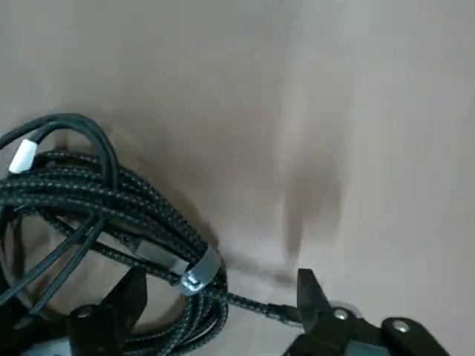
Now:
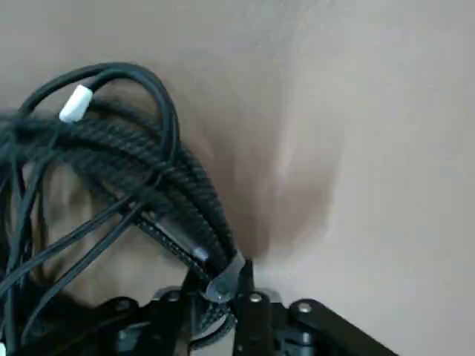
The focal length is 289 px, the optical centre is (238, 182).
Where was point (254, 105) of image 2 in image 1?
[231, 125]
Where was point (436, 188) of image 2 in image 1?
[398, 201]
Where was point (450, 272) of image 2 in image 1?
[413, 277]
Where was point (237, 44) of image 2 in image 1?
[216, 71]
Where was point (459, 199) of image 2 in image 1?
[419, 211]
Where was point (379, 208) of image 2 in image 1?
[347, 218]
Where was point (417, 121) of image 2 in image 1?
[380, 140]
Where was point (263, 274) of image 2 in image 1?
[242, 278]
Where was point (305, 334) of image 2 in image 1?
on the gripper
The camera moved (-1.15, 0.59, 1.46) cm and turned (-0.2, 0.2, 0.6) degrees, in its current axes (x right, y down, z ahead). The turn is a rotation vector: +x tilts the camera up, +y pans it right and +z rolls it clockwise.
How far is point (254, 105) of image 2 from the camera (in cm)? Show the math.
In image 1: (231, 125)
Lens distortion: small
With the camera's turn undone = (231, 125) rotated by (0.2, -0.2, -0.6) degrees = (229, 124)
Disparity in x = 229 - 254 = -25 px
Pixels from centre = 229 - 238 = -9 px
Depth = (focal length * move right - pixels from centre * move ahead) / disparity = (289 * (-1.15) - (-9) * 1.46) / (-25) = (-332.35 - (-13.14)) / (-25) = -319.21 / (-25) = 12.8 cm
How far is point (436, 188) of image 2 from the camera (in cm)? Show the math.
In image 1: (398, 201)
Lens distortion: small
With the camera's turn undone = (398, 201) rotated by (0.2, -0.2, -0.6) degrees = (397, 198)
Disparity in x = 397 - 436 = -39 px
Pixels from centre = 397 - 238 = 159 px
Depth = (focal length * move right - pixels from centre * move ahead) / disparity = (289 * (-1.15) - 159 * 1.46) / (-39) = (-332.35 - 232.14) / (-39) = -564.49 / (-39) = 14.5 cm
